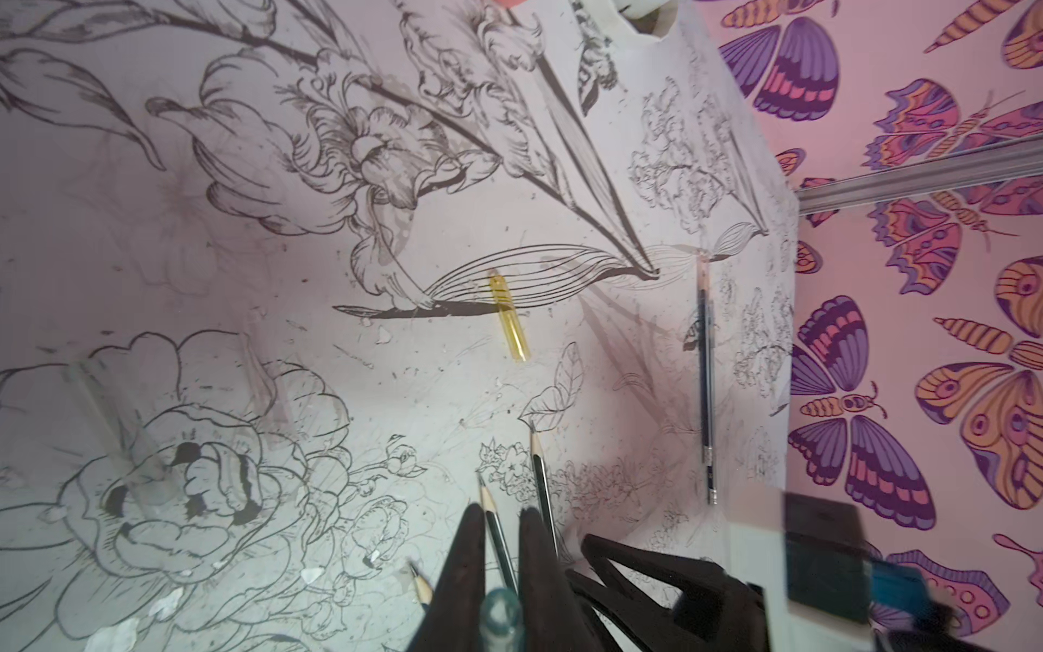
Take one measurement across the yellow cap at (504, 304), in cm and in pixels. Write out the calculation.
True span ≈ 5.4 cm
Opposite edges: (493, 269), (523, 361)
Apparent span = √((523 - 493)² + (361 - 269)²) = 97 px
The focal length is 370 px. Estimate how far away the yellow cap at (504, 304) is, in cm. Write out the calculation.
Distance = focal length · true span / apparent span = 370 · 5.4 / 97 = 20.6 cm
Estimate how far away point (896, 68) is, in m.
0.444
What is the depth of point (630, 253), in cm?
29.7
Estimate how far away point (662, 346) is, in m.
0.329
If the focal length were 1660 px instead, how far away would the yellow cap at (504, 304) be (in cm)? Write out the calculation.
Distance = focal length · true span / apparent span = 1660 · 5.4 / 97 = 92.4 cm
